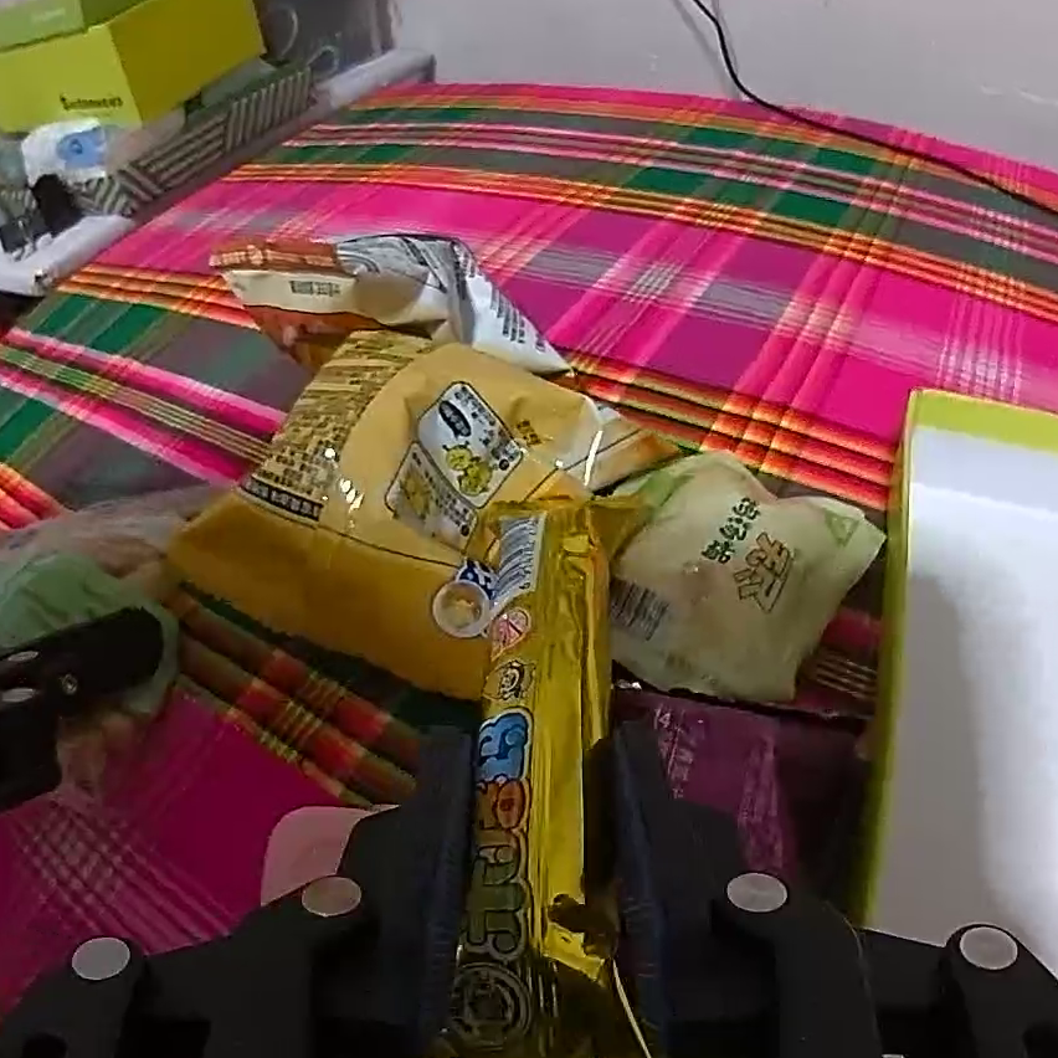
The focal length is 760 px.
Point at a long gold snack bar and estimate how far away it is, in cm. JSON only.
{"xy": [540, 775], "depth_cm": 10.9}
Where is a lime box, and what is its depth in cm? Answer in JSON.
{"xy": [118, 55], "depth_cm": 40.1}
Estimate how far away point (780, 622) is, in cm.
16.3
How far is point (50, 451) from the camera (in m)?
0.28
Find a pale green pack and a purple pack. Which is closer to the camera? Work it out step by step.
Pale green pack: pixel (739, 589), depth ≈ 16.6 cm
Purple pack: pixel (739, 787), depth ≈ 12.9 cm
Depths: 12.9 < 16.6
Closer: purple pack
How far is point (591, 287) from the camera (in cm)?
29.2
